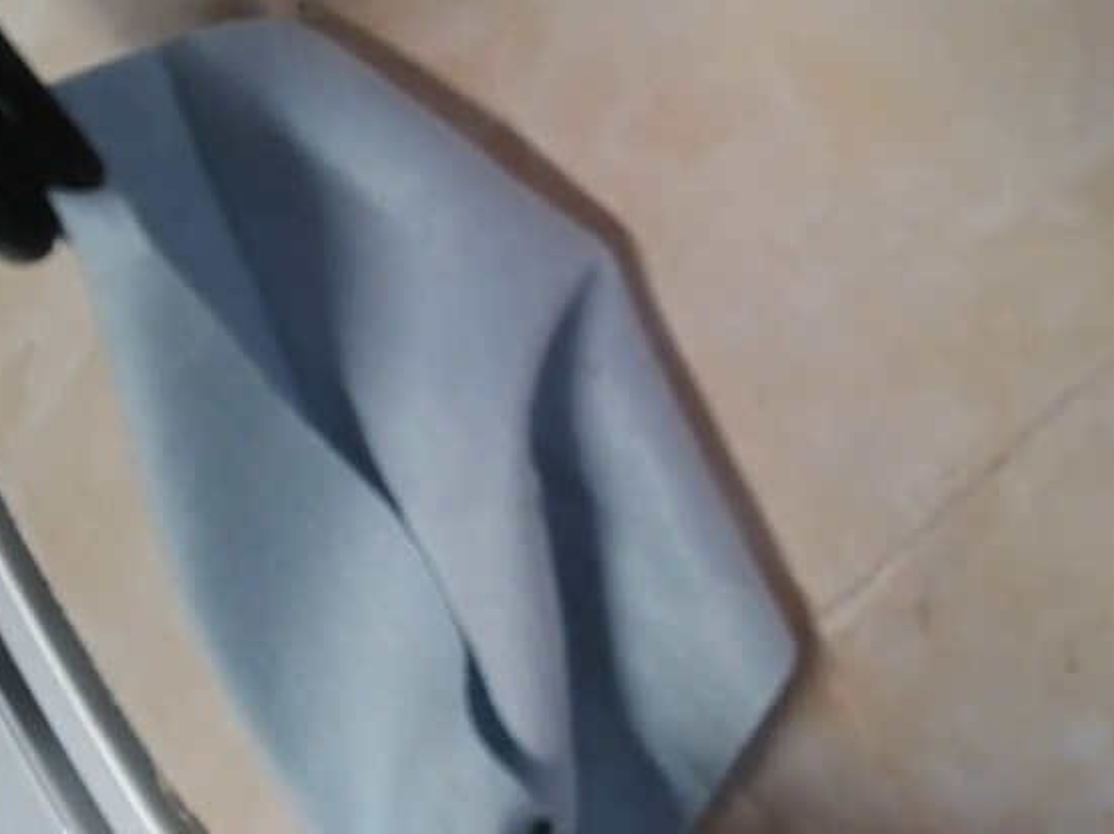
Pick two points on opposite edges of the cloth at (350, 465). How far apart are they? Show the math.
Actual span ≈ 5.7 cm
Edge pixels: (169, 550), (642, 331)
Apparent span = √((642 - 169)² + (550 - 331)²) = 521 px
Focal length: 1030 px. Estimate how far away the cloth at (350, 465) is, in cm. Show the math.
Distance from the camera = focal length · actual span / apparent span = 1030 · 5.7 / 521 = 11.3 cm
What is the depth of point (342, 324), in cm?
11.8
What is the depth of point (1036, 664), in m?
0.091
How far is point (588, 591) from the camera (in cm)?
10.8
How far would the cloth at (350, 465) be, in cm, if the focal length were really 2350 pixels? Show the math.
Distance from the camera = focal length · actual span / apparent span = 2350 · 5.7 / 521 = 25.7 cm
